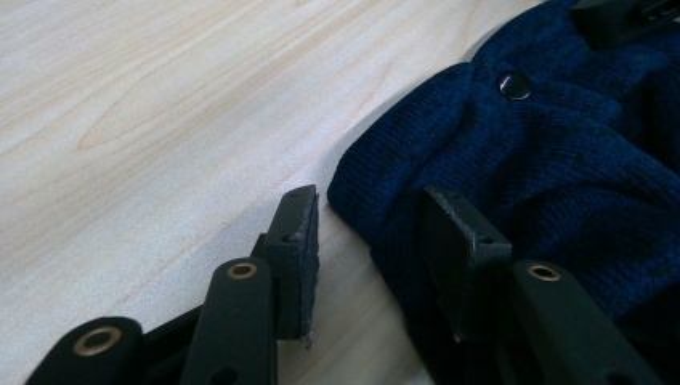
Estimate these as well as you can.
gripper aperture needed for the small dark snap button at (515, 84) in cm? Use a full sentence. Answer: A gripper closing on the small dark snap button at (515, 84) needs an opening of about 1.1 cm.
The garment at (563, 183) and the small dark snap button at (515, 84): which one is nearer to the camera? Use a full sentence. Answer: From the camera's viewpoint, the closer of the garment at (563, 183) and the small dark snap button at (515, 84) is the garment.
